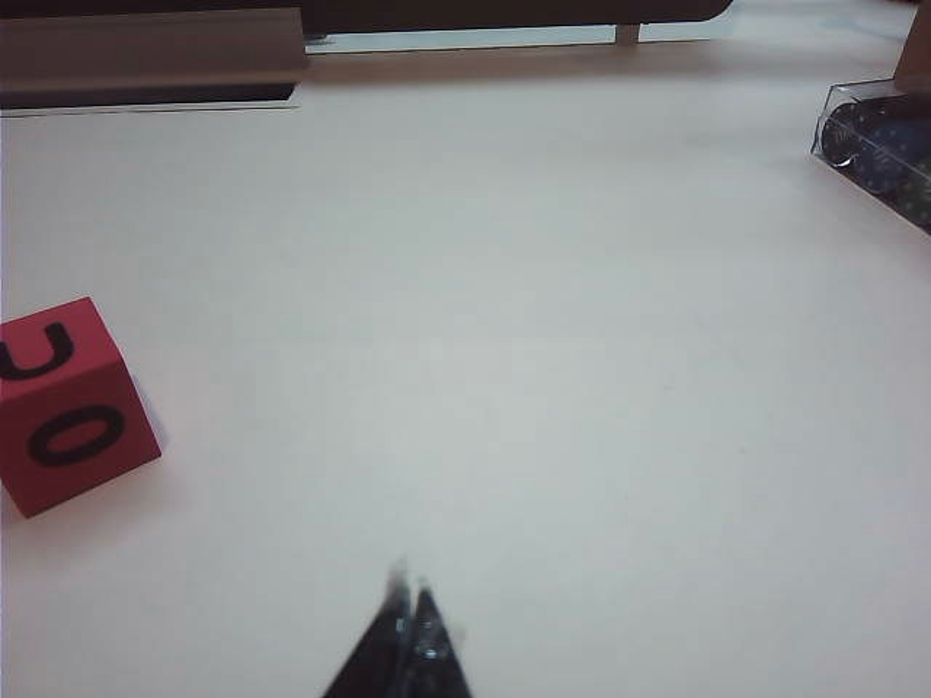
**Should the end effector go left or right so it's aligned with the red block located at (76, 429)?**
Left.

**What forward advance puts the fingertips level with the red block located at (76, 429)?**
Roughly 12.3 centimeters.

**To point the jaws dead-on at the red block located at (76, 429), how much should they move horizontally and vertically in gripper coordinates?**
13.6 centimeters left / 6.8 centimeters down.

